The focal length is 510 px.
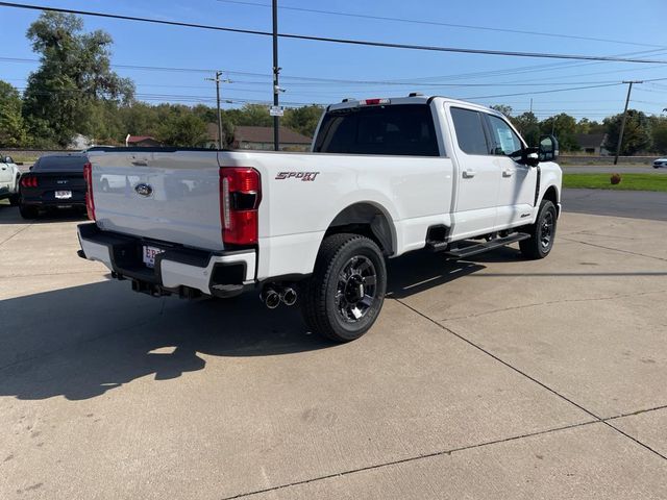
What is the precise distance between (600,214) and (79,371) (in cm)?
1337

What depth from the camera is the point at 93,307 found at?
17.5 ft

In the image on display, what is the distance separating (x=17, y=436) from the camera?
2953mm

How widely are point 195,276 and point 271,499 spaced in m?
1.52

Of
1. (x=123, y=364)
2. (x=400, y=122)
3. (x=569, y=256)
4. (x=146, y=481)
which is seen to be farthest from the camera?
(x=569, y=256)

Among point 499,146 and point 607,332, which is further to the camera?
point 499,146

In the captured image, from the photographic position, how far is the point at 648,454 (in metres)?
2.78

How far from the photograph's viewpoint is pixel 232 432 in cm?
301

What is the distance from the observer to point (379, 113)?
572cm

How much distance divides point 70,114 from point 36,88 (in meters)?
4.84

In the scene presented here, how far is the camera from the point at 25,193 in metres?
10.9

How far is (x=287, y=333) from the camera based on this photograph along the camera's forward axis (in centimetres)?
459

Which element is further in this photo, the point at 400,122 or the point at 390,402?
the point at 400,122

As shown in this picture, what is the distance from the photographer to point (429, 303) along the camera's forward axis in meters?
5.46

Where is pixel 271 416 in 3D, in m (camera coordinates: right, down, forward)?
(-0.39, 1.05, 3.20)

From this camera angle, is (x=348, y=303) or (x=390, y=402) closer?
(x=390, y=402)

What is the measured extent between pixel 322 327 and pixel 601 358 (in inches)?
87.8

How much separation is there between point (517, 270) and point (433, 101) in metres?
2.88

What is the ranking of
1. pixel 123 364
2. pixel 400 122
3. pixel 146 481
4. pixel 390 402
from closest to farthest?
pixel 146 481 → pixel 390 402 → pixel 123 364 → pixel 400 122

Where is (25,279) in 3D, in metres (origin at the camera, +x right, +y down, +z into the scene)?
(-3.88, 0.37, 6.41)

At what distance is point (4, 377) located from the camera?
146 inches

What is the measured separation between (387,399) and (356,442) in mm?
542

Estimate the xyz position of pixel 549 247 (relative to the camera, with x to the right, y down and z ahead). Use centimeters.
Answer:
(334, -4, 785)
